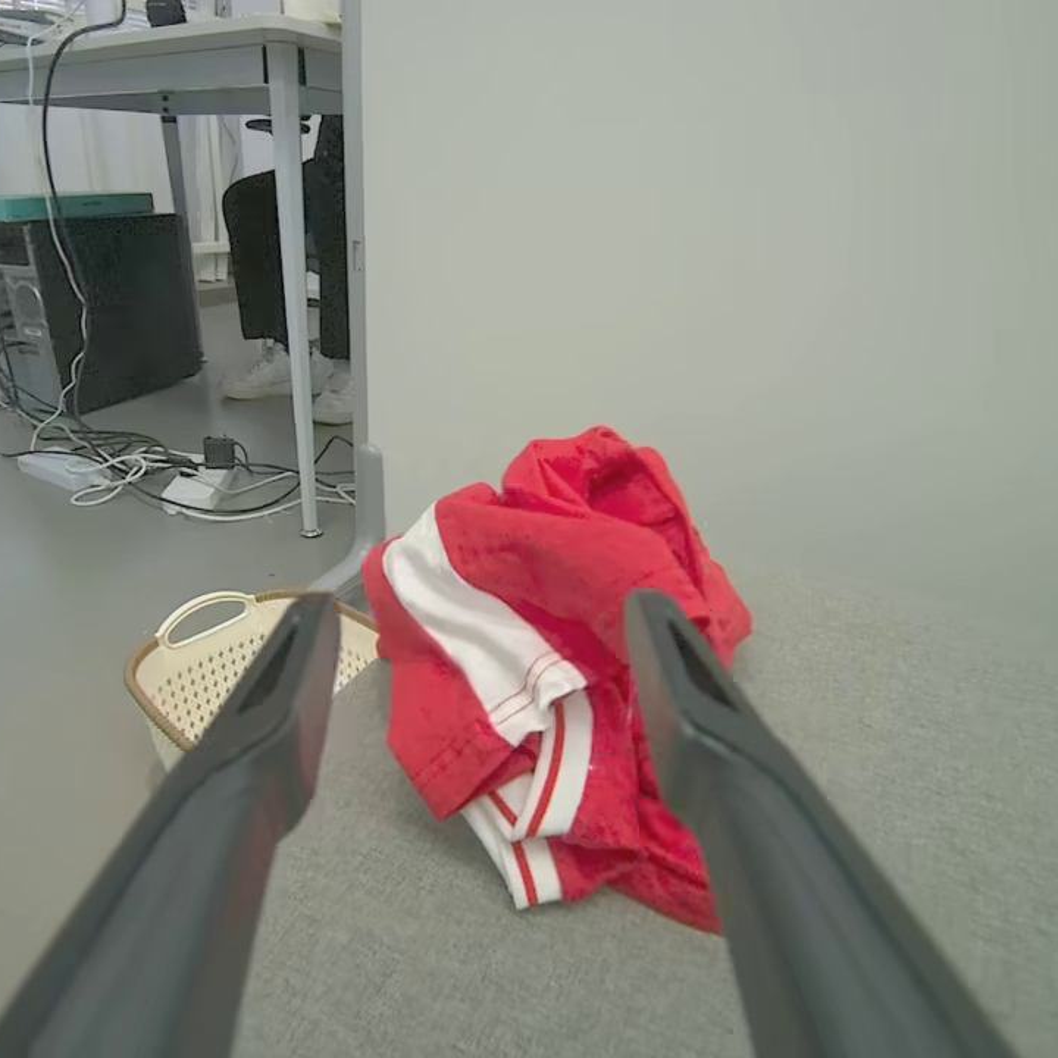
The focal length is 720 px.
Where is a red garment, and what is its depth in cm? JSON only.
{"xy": [501, 585], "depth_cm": 25.8}
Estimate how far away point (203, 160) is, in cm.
288.9
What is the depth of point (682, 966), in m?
0.229
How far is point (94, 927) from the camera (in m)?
0.058
